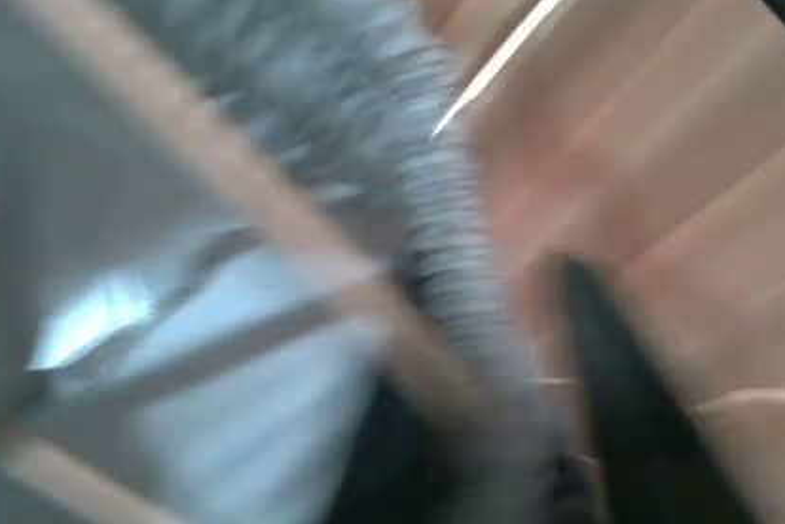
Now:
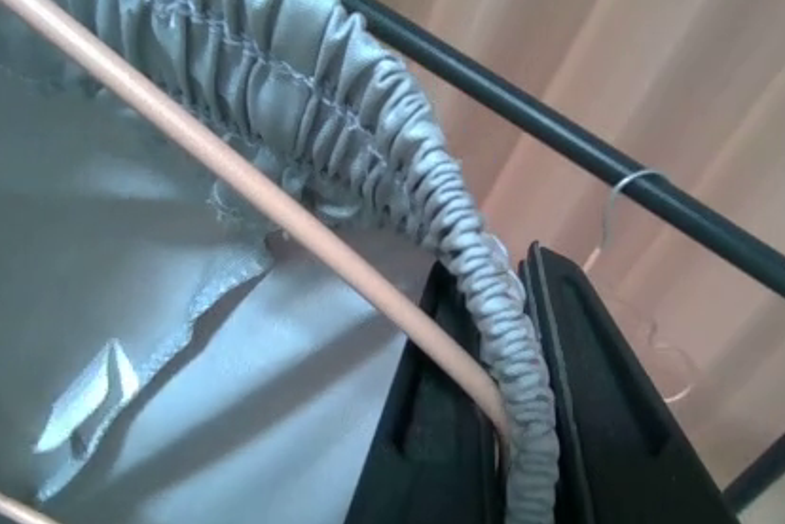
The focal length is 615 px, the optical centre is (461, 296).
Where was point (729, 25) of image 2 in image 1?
out of view
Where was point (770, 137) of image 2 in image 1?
out of view
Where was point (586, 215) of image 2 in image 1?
out of view
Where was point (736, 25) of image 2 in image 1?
out of view
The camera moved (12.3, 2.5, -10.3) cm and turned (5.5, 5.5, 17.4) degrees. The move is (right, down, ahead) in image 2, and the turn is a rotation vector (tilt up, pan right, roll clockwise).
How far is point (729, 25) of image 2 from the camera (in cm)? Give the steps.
Match in image 1: out of view, so can't triangulate
Estimated depth ≈ 56.2 cm
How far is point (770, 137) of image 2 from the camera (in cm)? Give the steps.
Match in image 1: out of view, so can't triangulate
Estimated depth ≈ 59.1 cm
